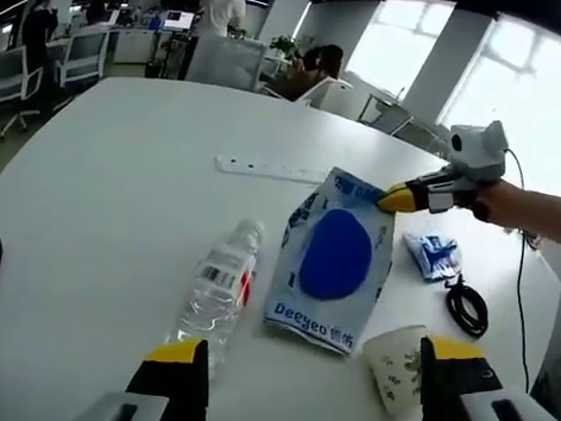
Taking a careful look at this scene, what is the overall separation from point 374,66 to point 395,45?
0.512 m

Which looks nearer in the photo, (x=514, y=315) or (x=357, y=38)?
(x=514, y=315)

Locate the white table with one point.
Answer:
(94, 174)

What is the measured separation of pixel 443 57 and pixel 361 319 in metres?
3.328

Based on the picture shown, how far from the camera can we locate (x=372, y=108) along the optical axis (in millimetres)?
2935

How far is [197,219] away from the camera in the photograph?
31.5cm

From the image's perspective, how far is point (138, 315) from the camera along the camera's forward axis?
7.62 inches

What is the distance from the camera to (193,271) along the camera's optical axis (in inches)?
9.97

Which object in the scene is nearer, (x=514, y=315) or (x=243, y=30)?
(x=514, y=315)

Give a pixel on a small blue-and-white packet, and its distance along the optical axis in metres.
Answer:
[433, 255], 0.391 metres

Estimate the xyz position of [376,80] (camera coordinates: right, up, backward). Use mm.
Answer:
(1429, 2100, -3377)

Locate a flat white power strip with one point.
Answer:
(276, 169)

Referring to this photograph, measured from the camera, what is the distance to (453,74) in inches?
81.57

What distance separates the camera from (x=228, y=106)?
69.4 centimetres

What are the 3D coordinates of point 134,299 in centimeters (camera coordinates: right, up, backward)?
(-14.6, -8.1, -20.4)

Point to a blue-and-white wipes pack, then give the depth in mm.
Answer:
[333, 259], 270 mm

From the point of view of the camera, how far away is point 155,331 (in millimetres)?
189

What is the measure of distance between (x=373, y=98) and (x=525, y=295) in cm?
291.8

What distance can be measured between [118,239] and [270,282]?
0.618ft

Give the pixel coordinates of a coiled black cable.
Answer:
(464, 307)

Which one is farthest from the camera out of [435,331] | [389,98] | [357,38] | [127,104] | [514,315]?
[357,38]

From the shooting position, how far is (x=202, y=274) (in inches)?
7.67

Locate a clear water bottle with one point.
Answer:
[215,294]
